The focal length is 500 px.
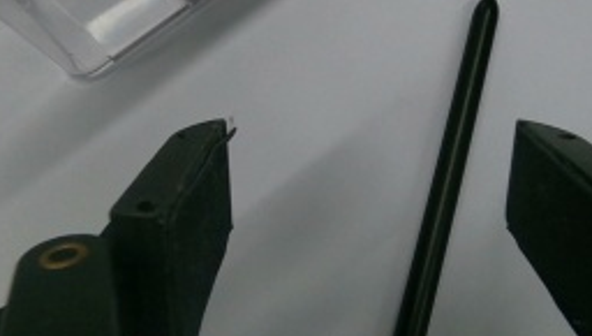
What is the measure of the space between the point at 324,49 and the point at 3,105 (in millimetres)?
99

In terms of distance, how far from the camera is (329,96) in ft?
0.475

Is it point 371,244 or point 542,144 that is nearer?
point 542,144

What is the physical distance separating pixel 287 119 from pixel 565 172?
82 mm

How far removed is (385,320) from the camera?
0.128 metres

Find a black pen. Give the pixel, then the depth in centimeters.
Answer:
(447, 198), 13.0 centimeters

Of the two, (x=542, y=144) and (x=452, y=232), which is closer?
(x=542, y=144)

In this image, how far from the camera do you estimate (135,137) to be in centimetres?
14.8

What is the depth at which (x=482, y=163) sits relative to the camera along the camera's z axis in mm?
136

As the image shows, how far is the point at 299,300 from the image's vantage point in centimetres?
13.2

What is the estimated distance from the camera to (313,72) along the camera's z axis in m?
0.147

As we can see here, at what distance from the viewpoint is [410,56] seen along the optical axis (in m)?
0.146

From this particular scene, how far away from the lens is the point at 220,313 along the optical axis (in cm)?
13.3

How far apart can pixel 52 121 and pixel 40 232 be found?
33mm

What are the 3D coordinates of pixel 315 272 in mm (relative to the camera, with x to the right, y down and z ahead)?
(5, 27, 133)

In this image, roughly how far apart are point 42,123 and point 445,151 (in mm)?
117

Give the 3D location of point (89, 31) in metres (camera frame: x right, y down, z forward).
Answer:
(-0.064, -0.042, 0.154)

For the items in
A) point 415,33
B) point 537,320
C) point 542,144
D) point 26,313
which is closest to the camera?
point 26,313
